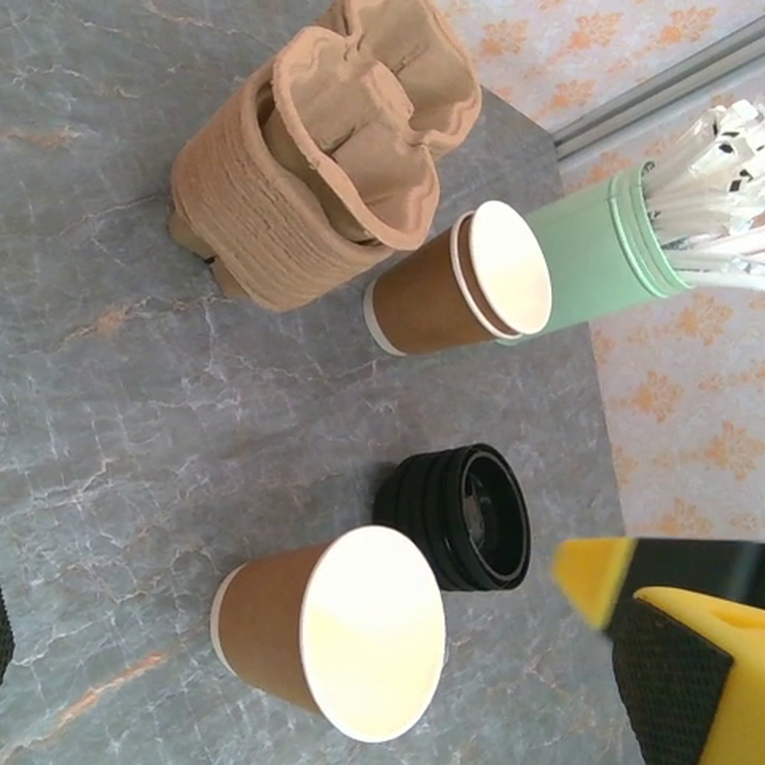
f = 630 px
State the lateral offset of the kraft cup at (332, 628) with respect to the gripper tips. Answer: right: 0.8 centimeters
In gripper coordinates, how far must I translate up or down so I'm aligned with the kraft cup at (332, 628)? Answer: down: 12.9 centimeters
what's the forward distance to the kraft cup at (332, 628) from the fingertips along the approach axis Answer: around 11.7 centimeters
